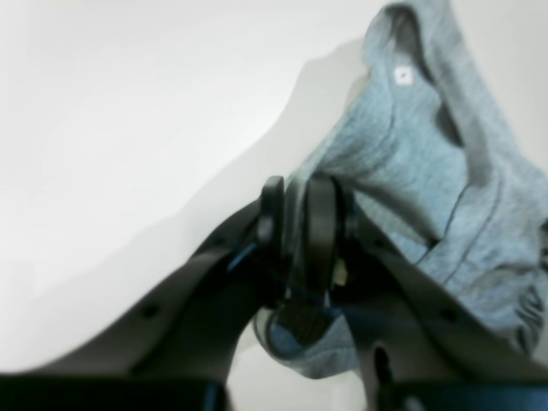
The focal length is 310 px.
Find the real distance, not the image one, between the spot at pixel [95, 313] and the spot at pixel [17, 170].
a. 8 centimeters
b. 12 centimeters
a. 8 centimeters
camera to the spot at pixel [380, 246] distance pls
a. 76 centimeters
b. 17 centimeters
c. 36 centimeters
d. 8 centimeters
d. 8 centimeters
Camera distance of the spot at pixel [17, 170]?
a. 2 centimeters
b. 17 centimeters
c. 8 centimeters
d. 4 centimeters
b. 17 centimeters
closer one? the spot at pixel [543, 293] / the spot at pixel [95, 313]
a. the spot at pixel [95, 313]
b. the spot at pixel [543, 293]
a. the spot at pixel [95, 313]
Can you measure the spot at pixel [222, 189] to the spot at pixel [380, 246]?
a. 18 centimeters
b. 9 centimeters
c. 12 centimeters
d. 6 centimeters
c. 12 centimeters
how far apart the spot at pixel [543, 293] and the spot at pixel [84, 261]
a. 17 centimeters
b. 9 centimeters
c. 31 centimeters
c. 31 centimeters
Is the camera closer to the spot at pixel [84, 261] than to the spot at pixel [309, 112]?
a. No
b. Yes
b. Yes
